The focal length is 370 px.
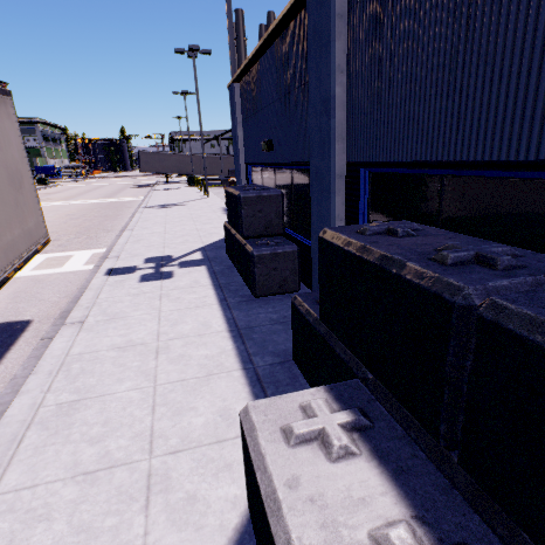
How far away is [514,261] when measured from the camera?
2.04 m

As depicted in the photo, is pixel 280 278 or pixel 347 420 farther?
pixel 280 278

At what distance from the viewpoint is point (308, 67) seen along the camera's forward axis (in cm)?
589

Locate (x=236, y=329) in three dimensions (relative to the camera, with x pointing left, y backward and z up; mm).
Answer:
(561, -6107, -928)

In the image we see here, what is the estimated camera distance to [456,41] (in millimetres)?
3153

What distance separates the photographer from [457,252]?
221 cm

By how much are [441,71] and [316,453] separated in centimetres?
337

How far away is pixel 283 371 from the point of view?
4.79m

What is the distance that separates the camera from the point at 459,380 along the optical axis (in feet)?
6.14

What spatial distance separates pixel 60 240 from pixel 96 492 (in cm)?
1508

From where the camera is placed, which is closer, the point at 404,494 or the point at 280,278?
the point at 404,494

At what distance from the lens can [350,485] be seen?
189 cm

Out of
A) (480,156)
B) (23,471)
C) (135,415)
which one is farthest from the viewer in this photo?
(135,415)

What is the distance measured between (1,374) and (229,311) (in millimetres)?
3492

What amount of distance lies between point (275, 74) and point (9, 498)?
8367 mm

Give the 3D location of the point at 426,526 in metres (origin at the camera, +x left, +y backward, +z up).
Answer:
(-0.71, -1.64, -1.17)

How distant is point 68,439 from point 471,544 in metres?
3.74

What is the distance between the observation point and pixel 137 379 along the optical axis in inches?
190

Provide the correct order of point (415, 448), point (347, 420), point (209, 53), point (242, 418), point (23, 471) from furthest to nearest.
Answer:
point (209, 53), point (23, 471), point (242, 418), point (347, 420), point (415, 448)

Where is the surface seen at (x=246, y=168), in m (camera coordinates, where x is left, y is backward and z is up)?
(0.85, -12.85, 3.49)

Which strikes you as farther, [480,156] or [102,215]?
[102,215]

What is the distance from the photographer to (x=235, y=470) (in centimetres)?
328

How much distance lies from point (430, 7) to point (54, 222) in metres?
22.2
